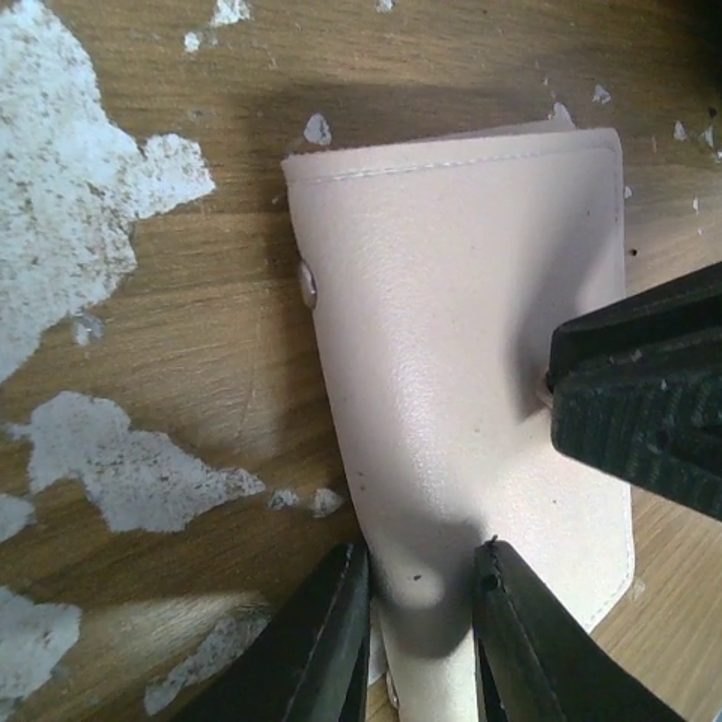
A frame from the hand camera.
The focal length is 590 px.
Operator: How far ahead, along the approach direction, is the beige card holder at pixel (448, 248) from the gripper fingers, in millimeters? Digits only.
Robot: 11
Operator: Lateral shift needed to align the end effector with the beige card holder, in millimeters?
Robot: right 4
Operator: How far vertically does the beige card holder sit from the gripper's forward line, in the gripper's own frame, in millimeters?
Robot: up 51
